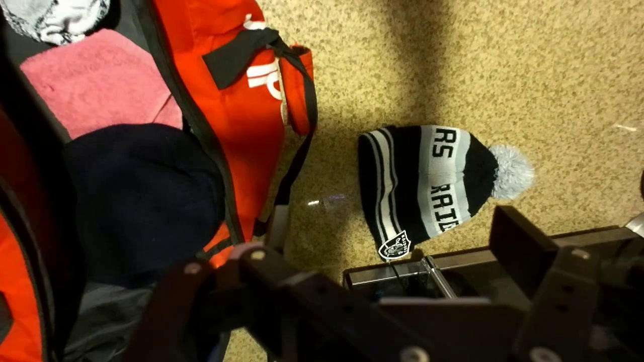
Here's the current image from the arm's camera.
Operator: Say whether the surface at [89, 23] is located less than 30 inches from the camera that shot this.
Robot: yes
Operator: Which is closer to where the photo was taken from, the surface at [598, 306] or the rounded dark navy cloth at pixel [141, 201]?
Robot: the surface at [598, 306]
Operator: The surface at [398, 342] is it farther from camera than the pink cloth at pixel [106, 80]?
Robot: no
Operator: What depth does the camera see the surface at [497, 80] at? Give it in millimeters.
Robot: 519 millimeters
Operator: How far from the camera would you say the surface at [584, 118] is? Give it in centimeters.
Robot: 57.0 centimeters
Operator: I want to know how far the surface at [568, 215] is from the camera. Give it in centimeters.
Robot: 64.8 centimeters
